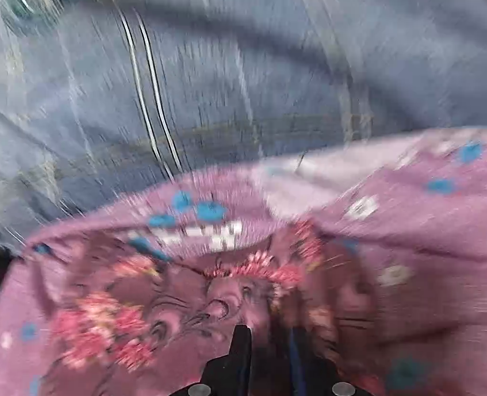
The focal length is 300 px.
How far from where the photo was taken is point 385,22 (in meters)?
0.165

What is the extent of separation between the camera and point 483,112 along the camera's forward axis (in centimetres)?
17.0

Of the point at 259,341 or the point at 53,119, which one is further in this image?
the point at 53,119

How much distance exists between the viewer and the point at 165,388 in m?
0.121

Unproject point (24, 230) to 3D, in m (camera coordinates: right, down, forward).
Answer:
(-0.288, 0.025, 0.306)

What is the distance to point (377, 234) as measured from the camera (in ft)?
0.550

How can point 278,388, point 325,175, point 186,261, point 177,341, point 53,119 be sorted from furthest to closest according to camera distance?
point 53,119, point 325,175, point 186,261, point 177,341, point 278,388

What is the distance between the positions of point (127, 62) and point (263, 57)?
0.367ft

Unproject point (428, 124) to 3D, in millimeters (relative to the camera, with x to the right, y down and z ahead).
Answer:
(137, -63, 188)

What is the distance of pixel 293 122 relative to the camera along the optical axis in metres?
0.215

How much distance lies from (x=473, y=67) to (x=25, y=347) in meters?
0.458

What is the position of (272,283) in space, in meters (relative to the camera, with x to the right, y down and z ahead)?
(0.015, 0.044, 0.145)

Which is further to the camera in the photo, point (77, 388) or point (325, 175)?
point (325, 175)

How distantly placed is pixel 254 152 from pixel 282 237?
89mm

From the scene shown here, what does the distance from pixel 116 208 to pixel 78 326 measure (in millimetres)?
129

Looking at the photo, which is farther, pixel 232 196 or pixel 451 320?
pixel 232 196

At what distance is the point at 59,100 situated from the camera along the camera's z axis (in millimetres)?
233

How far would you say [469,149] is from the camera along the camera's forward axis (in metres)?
0.169

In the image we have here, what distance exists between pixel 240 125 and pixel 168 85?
0.067 metres

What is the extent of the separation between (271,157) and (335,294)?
0.128 meters

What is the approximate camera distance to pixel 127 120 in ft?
0.766

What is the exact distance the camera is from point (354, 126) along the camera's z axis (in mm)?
207

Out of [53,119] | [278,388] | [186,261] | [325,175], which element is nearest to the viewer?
[278,388]
